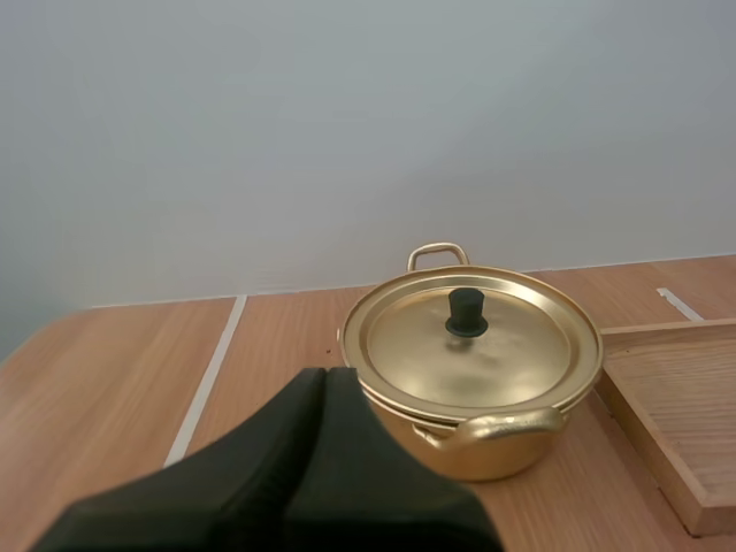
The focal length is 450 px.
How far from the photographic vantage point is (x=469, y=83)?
0.42 m

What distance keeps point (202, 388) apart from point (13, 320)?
1.055 ft

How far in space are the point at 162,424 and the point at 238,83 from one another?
30.4 centimetres

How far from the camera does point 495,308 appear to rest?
322 mm

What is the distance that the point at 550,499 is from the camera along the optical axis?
26.8cm

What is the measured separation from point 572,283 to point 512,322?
0.727 ft

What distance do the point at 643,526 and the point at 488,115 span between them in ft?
1.15

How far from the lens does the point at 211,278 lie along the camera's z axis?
0.51 meters

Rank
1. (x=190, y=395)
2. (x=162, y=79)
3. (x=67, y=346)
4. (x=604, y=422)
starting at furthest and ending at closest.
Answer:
(x=67, y=346) → (x=162, y=79) → (x=190, y=395) → (x=604, y=422)

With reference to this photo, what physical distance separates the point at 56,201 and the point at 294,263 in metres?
0.25

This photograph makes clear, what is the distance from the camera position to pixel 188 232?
481mm

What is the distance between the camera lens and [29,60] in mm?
395

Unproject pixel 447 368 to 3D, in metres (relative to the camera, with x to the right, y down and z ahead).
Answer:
(0.043, 0.057, 0.271)

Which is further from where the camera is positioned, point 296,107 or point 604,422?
point 296,107

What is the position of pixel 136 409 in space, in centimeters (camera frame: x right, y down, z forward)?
(-19.6, 11.1, 36.3)

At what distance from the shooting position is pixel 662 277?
481 millimetres

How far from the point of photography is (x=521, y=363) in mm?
270

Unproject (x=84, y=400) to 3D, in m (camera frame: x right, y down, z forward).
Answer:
(-0.249, 0.108, 0.378)

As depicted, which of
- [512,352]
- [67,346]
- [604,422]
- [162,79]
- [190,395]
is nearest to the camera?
[512,352]

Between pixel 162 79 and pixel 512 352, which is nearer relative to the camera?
pixel 512 352

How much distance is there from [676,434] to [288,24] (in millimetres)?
436

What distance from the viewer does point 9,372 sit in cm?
42.1
